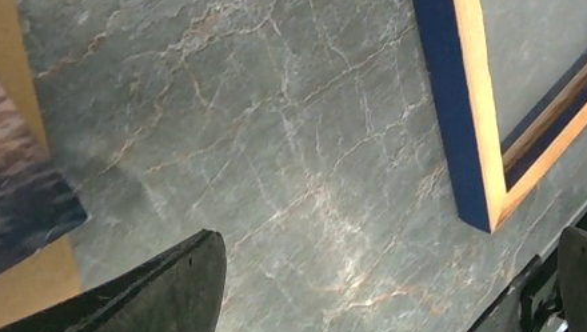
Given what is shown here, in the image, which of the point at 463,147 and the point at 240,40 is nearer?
the point at 240,40

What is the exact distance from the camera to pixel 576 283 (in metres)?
0.122

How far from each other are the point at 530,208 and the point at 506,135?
2.79 inches

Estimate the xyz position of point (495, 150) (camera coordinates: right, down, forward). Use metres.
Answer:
(0.089, -0.007, 0.243)

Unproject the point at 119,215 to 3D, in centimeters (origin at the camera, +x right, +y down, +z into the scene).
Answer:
(-4.5, 1.3, 16.3)

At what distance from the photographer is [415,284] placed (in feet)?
0.887

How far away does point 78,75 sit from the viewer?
0.145 m

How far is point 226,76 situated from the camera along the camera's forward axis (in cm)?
16.9

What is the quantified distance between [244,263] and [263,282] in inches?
0.50

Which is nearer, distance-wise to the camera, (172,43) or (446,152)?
(172,43)

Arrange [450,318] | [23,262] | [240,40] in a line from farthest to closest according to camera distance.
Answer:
[450,318], [240,40], [23,262]

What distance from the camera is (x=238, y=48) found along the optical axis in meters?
0.169

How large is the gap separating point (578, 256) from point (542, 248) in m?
0.262

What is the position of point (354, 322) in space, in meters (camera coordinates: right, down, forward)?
(0.027, 0.067, 0.247)

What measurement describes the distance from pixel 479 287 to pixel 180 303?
23.5 centimetres

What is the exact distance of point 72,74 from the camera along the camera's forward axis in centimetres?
14.4

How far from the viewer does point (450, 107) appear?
23.0 centimetres

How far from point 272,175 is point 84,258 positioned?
0.060 metres

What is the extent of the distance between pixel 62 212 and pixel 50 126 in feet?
0.067

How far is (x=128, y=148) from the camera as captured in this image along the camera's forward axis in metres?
0.158

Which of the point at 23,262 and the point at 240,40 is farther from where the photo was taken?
the point at 240,40

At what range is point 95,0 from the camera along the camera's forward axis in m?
0.142

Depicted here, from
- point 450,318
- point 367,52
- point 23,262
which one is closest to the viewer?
point 23,262
